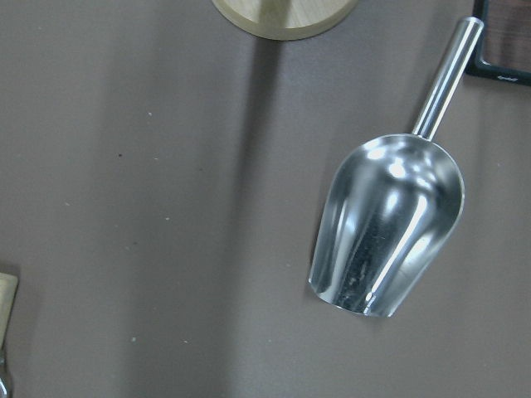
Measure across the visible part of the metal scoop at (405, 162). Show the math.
Actual size ≈ 8.2 cm
Edge pixels: (371, 140), (463, 201)
Size in the image = √((463 − 371)² + (201 − 140)²) = 110 px
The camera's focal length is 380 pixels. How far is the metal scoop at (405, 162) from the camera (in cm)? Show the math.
Depth = focal length × actual size / size in the image = 380 × 8.2 / 110 = 28.3 cm
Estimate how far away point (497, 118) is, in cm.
33.2
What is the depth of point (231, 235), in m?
0.325
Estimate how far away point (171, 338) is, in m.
0.320
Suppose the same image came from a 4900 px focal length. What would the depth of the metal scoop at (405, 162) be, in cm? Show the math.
Depth = focal length × actual size / size in the image = 4900 × 8.2 / 110 = 365.3 cm
